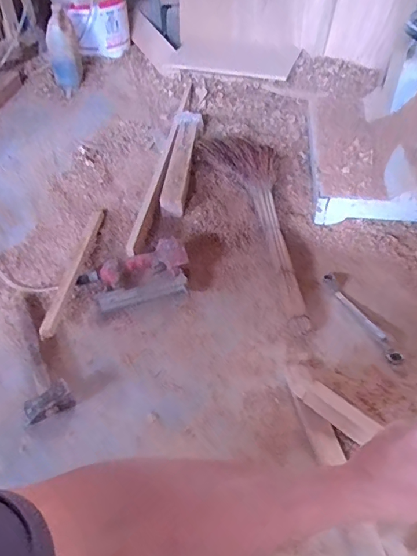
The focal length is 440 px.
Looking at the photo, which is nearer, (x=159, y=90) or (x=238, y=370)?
(x=238, y=370)

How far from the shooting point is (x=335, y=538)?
63.7 centimetres

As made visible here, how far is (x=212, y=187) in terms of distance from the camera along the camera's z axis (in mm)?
1299

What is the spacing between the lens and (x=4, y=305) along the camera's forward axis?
3.326 feet

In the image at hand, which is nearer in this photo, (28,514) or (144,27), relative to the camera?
(28,514)

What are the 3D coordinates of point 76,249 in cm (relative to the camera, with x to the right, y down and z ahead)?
(-34.4, -7.4, 113.6)

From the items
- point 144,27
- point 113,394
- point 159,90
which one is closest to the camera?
point 113,394

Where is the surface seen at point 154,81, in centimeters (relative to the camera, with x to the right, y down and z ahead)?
(-23.5, -85.4, 189.8)

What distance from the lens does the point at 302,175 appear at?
1328 mm

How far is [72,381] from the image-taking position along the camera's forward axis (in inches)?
33.41

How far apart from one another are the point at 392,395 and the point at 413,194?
529 millimetres

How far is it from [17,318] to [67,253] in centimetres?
23.1

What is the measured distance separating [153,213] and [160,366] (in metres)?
0.476

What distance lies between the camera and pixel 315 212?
3.736 feet

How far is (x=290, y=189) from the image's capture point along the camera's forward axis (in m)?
1.286

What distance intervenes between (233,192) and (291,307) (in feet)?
1.491

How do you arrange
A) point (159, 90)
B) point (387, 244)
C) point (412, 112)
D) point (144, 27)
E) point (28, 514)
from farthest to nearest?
point (144, 27)
point (159, 90)
point (412, 112)
point (387, 244)
point (28, 514)

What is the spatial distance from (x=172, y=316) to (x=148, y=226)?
32.2cm

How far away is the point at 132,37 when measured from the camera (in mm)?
1961

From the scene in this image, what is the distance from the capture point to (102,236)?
1.186 meters

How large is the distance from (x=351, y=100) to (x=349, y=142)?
31.4 centimetres

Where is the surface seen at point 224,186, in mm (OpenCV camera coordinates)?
(47, -270, 1293)

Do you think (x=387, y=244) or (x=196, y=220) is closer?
(x=387, y=244)
